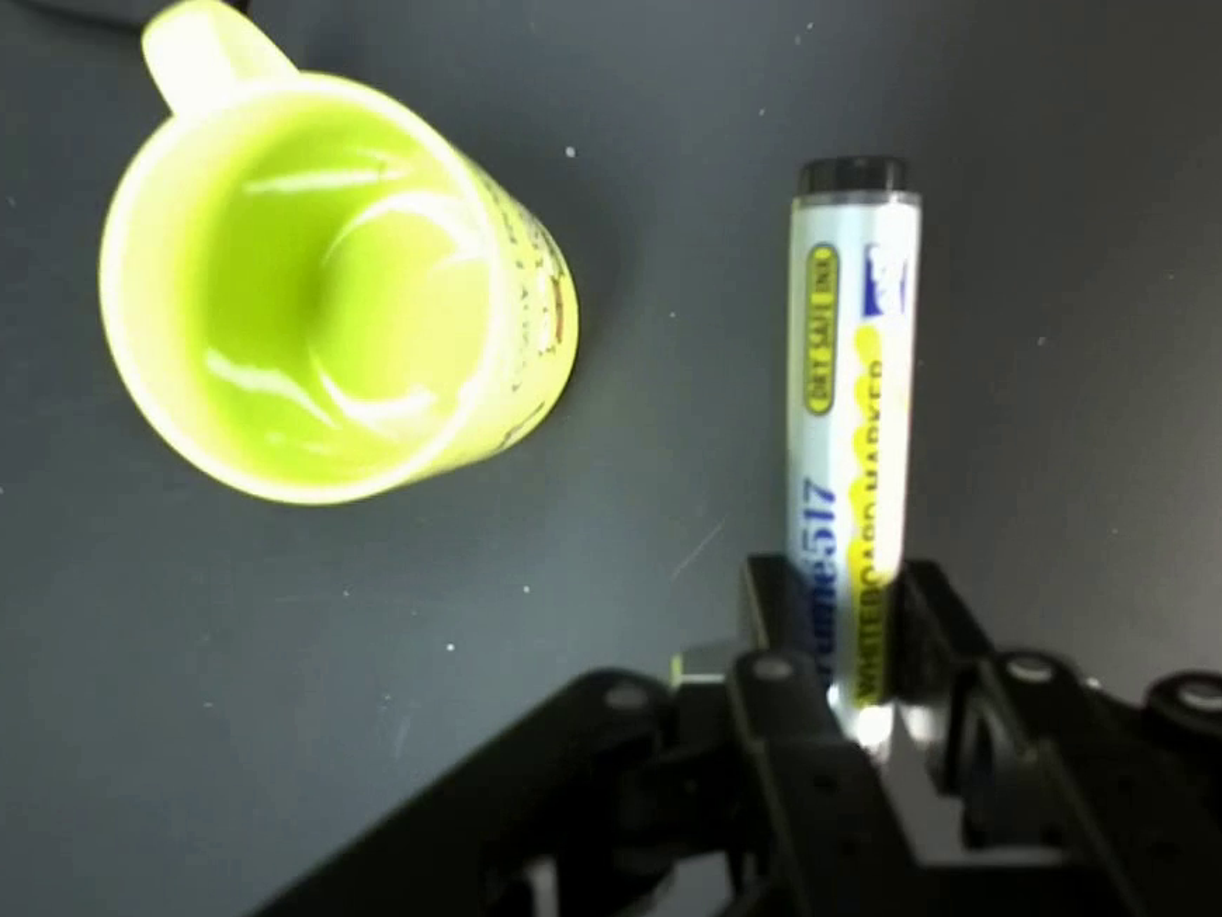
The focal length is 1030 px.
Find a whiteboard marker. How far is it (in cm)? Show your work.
Position in the image: (856, 367)
Opposite edges: (785, 443), (907, 448)
Size in pixels = √((907 - 785)² + (448 - 443)²) = 122 px
True size ≈ 1.9 cm
Depth = focal length · true size / size in pixels = 1030 · 1.9 / 122 = 16.0 cm
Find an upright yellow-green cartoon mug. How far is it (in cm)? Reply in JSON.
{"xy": [340, 294], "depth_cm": 29.8}
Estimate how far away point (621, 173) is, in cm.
29.7
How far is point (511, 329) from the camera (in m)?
0.219
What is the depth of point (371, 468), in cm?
24.1
